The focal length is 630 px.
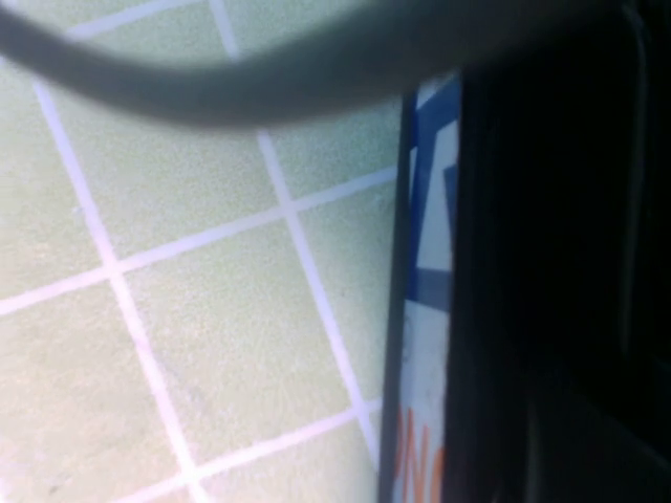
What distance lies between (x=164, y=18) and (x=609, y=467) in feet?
0.383

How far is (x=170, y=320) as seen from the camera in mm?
138

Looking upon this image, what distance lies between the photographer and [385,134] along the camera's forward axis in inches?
5.50

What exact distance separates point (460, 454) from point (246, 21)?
0.096 metres

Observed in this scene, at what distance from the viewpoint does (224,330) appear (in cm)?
13.9

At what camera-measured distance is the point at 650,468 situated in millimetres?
71

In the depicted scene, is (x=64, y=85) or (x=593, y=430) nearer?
(x=593, y=430)

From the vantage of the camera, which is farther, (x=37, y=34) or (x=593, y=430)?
(x=37, y=34)

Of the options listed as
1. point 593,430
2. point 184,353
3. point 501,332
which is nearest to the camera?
point 593,430

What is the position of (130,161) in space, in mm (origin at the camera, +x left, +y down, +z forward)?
(43, -22, 135)

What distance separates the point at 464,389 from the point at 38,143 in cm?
9.9

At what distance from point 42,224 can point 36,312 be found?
0.062 feet

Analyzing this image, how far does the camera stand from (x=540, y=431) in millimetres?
81

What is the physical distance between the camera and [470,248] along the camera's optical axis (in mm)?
117

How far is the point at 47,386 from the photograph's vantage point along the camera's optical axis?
0.451ft

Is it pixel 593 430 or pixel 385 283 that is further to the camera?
pixel 385 283

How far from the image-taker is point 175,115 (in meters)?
0.135

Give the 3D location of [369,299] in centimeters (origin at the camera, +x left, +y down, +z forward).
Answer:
(-0.8, 0.8, 14.2)

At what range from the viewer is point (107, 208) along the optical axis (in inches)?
5.31

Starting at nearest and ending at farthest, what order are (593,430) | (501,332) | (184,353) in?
1. (593,430)
2. (501,332)
3. (184,353)

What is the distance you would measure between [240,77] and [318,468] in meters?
0.090

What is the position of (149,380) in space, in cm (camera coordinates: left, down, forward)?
(4.0, 2.5, 13.8)
